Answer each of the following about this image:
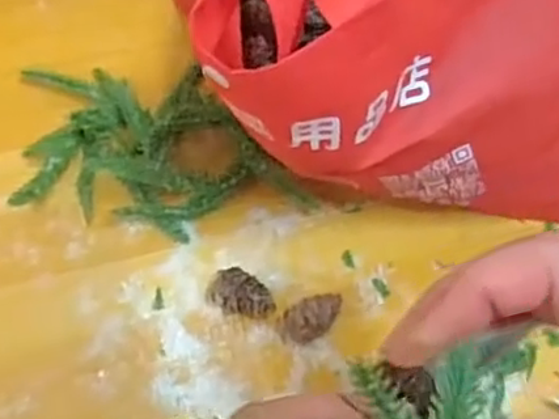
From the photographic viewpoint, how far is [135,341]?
45.1 cm

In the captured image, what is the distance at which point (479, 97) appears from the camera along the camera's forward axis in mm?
391

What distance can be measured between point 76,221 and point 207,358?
124 millimetres

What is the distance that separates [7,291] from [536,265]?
0.366m

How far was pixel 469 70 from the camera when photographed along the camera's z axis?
1.244 feet

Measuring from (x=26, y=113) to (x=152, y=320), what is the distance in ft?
0.606

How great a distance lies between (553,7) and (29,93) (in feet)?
1.157

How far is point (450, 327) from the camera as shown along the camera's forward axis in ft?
0.621

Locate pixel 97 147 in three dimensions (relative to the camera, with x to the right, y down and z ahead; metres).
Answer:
(-0.108, -0.039, 0.513)

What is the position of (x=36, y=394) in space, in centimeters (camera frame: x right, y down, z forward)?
(-12.2, 9.5, 44.0)

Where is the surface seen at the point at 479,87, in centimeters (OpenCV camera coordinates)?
(10.0, -6.1, 38.9)

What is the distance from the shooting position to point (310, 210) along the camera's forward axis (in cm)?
49.5

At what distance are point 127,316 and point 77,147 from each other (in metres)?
0.118

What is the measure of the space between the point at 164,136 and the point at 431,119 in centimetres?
18.1

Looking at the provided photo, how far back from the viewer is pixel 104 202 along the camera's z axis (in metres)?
0.510

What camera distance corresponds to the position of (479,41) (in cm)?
37.3

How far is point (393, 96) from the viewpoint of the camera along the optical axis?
0.362 metres

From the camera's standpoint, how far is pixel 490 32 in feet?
1.226
